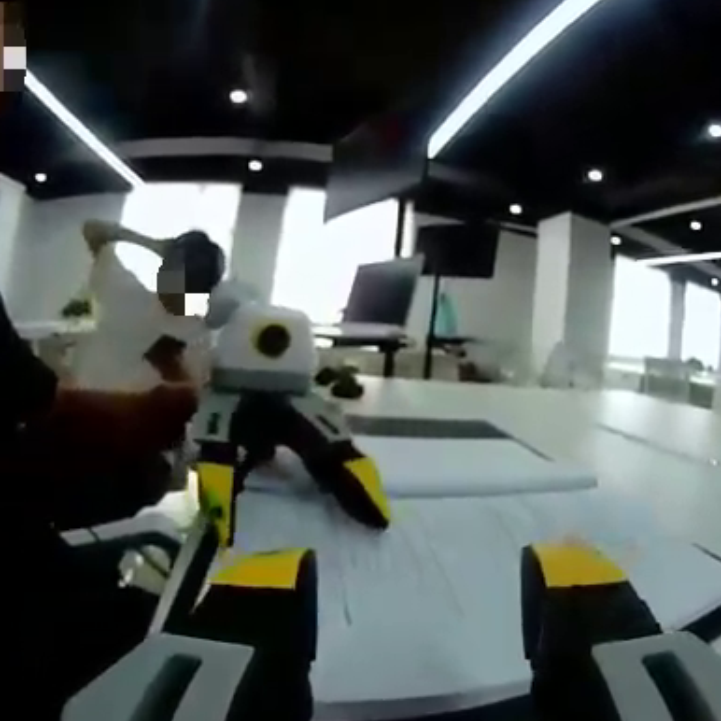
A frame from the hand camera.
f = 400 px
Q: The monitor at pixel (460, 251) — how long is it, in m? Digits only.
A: 0.48
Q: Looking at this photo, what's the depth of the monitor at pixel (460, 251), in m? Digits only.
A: 2.29
